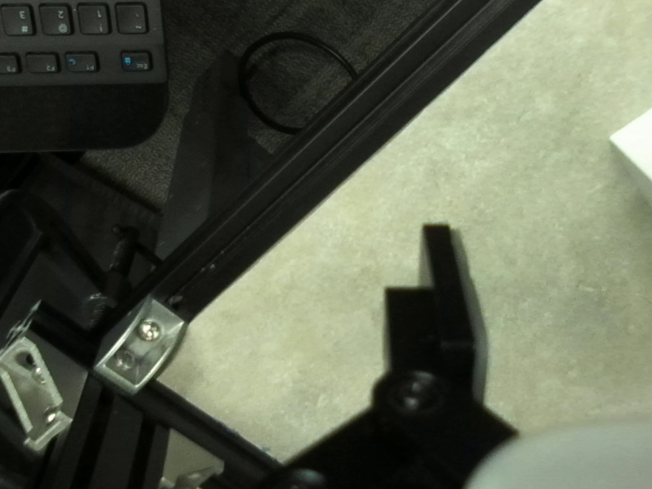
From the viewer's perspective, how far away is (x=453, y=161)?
0.29 m

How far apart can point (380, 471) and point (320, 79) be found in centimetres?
106.9

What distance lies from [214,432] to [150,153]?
3.011ft

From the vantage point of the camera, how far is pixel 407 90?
275mm

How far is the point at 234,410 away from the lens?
0.34 metres

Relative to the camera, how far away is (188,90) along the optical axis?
1.14 metres

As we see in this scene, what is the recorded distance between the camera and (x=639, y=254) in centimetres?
31.3

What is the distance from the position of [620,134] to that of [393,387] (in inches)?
8.25

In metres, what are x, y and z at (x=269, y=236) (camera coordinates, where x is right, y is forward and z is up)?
(-0.021, 0.299, 0.003)

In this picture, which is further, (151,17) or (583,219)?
(151,17)

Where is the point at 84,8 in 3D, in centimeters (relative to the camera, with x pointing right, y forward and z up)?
(-12.4, 40.7, 12.2)

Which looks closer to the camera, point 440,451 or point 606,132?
point 440,451

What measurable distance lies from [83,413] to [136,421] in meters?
0.03

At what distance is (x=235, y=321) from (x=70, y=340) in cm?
6.2

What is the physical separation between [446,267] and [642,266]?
8.47 inches

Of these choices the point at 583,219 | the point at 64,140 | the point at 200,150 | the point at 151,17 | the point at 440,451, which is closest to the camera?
the point at 440,451

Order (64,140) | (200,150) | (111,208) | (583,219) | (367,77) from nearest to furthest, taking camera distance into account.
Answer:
(367,77) → (583,219) → (64,140) → (200,150) → (111,208)

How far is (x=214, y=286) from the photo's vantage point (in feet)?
1.01

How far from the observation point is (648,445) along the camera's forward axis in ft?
0.26

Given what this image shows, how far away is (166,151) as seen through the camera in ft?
3.92

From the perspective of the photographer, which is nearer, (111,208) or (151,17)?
(151,17)

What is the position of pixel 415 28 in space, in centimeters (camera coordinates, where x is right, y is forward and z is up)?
(3.1, 27.4, 7.6)

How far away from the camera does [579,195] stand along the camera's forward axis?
29.7 cm
